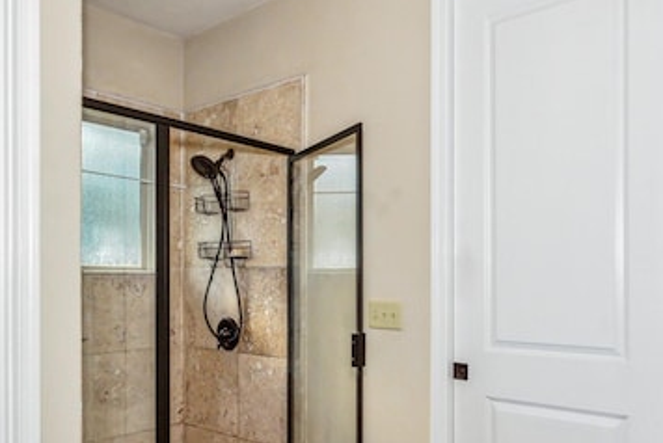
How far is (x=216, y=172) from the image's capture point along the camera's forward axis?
2.91m

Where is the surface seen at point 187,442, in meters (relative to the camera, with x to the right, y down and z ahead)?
(-0.73, 1.11, 2.97)

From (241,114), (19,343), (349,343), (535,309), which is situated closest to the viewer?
(19,343)

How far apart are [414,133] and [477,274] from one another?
61 cm

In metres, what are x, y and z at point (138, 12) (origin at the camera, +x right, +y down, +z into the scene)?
(-0.99, -1.06, 3.20)

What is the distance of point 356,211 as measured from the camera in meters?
2.60

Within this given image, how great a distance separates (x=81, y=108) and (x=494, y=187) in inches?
56.6

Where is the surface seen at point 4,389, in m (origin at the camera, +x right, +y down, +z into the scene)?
(-0.95, 0.49, 1.69)

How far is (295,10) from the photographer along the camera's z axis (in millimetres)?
2984

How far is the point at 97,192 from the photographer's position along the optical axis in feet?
7.24

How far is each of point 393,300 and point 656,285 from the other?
0.92m

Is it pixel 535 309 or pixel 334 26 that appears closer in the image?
pixel 535 309

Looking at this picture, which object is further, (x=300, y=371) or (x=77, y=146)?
(x=300, y=371)

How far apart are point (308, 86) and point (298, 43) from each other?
0.22 m

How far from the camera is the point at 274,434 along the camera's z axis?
2872 mm

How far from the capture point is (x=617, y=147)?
204cm

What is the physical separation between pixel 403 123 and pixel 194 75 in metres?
1.50

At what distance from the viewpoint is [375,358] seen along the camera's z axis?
2.52 meters

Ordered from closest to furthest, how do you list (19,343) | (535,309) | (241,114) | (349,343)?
1. (19,343)
2. (535,309)
3. (349,343)
4. (241,114)

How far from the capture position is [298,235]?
2846 mm

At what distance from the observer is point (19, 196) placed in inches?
68.4

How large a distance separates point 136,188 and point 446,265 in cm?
119
